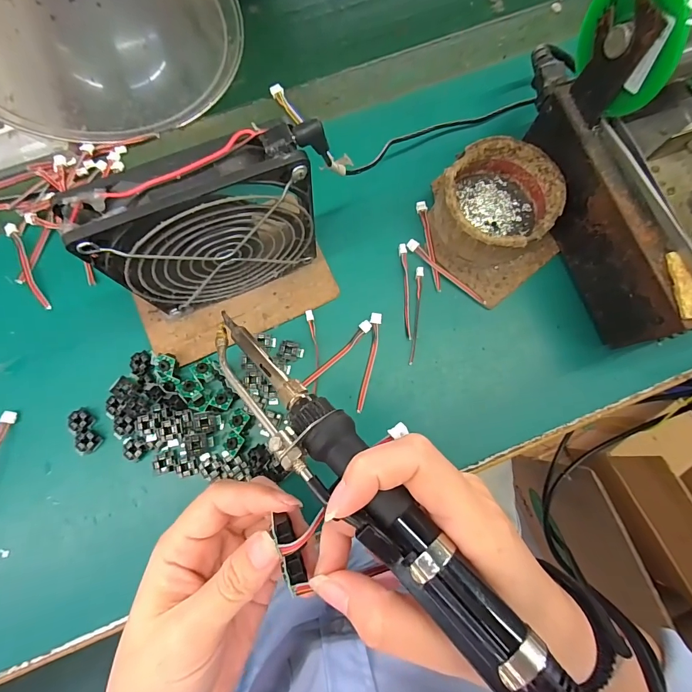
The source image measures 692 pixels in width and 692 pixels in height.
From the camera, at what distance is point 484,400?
279mm

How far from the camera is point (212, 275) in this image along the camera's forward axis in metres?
0.241

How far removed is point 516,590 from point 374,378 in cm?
16.7

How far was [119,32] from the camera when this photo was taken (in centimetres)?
28.0

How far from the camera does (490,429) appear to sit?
275 mm

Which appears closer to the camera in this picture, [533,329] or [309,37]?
[533,329]

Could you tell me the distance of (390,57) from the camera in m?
0.337

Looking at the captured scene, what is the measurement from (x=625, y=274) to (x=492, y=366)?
0.104 m

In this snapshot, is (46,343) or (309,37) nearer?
(46,343)

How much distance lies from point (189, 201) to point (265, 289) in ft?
0.396

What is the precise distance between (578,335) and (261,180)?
258mm

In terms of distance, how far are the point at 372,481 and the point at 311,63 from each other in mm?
372

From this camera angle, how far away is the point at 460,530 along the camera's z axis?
0.133 m

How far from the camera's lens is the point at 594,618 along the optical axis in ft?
0.558

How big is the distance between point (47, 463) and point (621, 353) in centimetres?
43.8

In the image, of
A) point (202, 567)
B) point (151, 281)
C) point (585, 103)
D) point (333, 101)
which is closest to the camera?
point (202, 567)

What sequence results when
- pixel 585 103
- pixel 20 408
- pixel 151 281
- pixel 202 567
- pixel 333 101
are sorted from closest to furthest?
pixel 202 567 → pixel 151 281 → pixel 585 103 → pixel 20 408 → pixel 333 101

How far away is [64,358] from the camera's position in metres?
0.288

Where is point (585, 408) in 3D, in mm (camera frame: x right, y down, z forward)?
(182, 47, 283)

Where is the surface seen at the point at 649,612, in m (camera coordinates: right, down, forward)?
(0.484, 0.425, 0.596)

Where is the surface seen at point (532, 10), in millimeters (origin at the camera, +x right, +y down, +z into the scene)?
(172, -310, 345)

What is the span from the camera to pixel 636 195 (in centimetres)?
23.6

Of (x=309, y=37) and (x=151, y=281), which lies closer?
(x=151, y=281)
